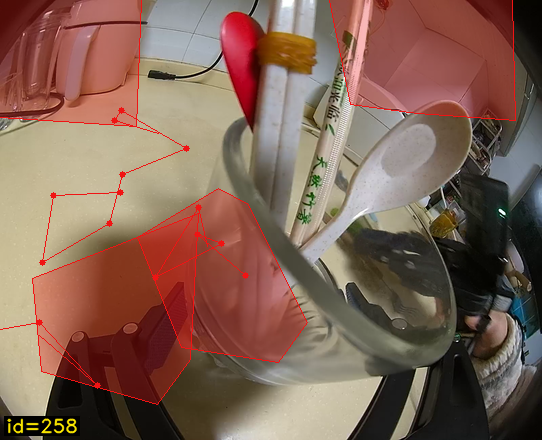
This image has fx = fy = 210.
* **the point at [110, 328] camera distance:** 3 in
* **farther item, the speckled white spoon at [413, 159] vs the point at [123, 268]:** The point at [123, 268]
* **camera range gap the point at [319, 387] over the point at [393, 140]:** 2 in
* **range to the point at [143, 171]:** 6 in
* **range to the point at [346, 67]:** 2 in
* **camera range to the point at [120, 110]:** 8 in
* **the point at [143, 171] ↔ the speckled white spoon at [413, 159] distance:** 8 in
